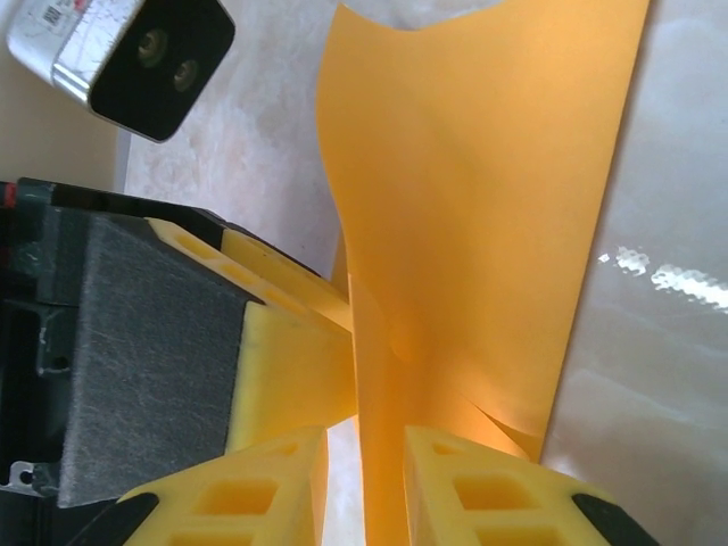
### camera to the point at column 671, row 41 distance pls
Around 8.2 cm

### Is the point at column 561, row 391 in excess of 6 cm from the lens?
Yes

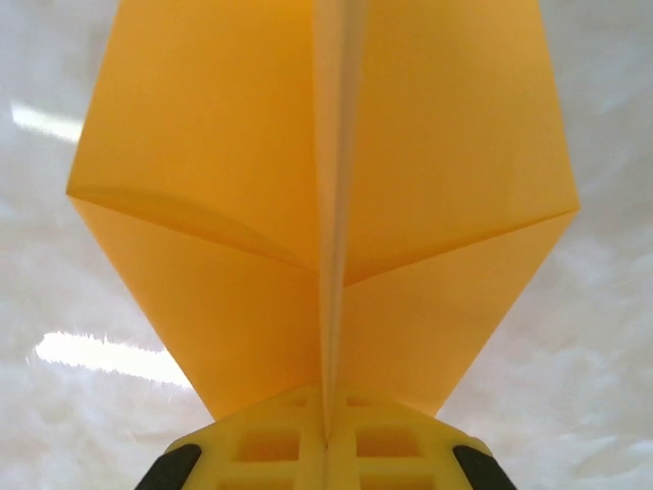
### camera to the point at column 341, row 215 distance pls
Around 8.5 cm

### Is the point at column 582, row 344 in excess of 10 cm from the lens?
Yes

